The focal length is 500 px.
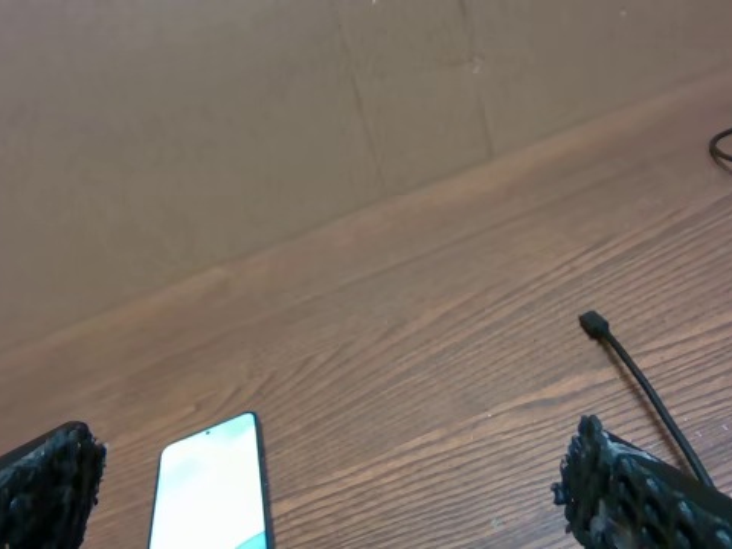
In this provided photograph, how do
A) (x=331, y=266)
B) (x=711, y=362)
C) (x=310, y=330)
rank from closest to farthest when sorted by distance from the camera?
1. (x=711, y=362)
2. (x=310, y=330)
3. (x=331, y=266)

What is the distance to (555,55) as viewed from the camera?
0.619 metres

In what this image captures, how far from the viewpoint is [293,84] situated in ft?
1.828

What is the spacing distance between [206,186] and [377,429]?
383 millimetres

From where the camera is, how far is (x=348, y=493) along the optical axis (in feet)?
0.947

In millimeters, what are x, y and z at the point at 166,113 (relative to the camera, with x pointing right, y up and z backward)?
(-221, 178, -536)

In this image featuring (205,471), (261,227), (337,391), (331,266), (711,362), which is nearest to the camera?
(711,362)

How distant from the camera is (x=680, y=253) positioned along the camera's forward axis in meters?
0.383

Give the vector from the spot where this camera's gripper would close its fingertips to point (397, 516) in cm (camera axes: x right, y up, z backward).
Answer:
(2.3, -9.7, -17.3)

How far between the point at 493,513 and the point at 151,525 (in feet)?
0.675

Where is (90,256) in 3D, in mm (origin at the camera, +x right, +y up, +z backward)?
(-333, 21, -580)

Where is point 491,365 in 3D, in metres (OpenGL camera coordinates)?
(0.085, -0.062, -0.342)

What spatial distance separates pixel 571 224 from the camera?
460 mm

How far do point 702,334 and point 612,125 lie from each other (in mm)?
391

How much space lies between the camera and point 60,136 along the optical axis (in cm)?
51.9

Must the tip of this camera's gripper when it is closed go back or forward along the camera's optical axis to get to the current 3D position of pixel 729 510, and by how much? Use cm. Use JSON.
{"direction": "back", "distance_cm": 2.9}

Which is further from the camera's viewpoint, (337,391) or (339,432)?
(337,391)

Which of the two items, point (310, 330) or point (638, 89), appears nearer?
point (310, 330)

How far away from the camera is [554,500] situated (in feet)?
0.824

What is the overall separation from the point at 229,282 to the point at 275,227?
0.319 ft

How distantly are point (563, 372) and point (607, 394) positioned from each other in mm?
29

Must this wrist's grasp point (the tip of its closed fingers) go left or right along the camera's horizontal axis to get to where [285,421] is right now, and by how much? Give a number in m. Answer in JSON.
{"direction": "left", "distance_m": 0.052}

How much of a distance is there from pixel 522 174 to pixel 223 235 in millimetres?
365

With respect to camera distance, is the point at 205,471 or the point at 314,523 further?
the point at 205,471

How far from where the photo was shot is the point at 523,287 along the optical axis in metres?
0.404

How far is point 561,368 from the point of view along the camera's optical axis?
1.057 feet

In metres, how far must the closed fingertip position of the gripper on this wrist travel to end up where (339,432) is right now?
0.246
